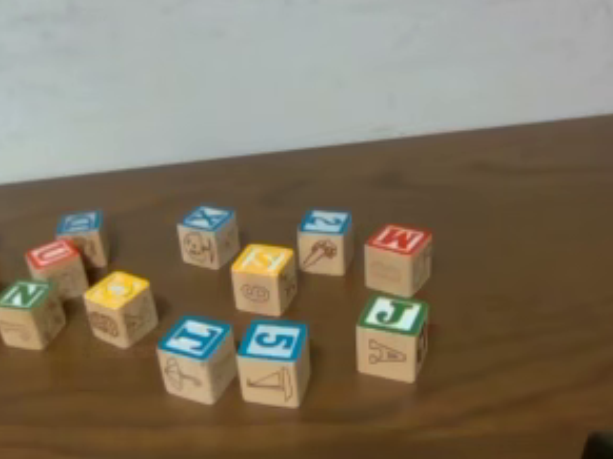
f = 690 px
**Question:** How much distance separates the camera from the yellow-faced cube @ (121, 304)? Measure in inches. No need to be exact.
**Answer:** 15 in

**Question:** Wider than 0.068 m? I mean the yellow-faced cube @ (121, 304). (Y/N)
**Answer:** N

